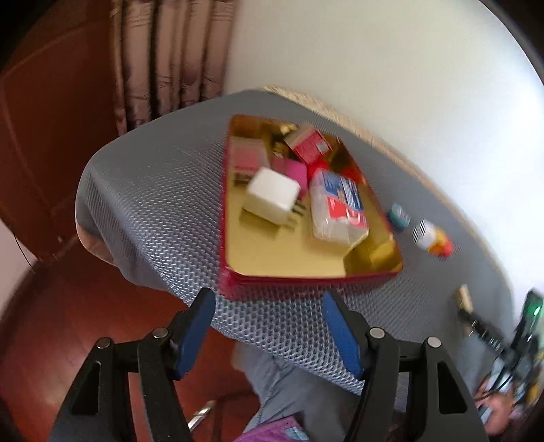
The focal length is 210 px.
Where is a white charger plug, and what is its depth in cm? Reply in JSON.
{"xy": [272, 199], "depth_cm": 20.1}
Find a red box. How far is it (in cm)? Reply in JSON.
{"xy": [307, 143], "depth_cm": 25.1}
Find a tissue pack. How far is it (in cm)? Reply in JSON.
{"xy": [336, 207], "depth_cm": 21.1}
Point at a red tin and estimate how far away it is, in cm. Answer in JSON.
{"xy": [282, 281], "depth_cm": 13.8}
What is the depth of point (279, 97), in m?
0.472
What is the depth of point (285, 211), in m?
0.201
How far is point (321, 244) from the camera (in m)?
0.226
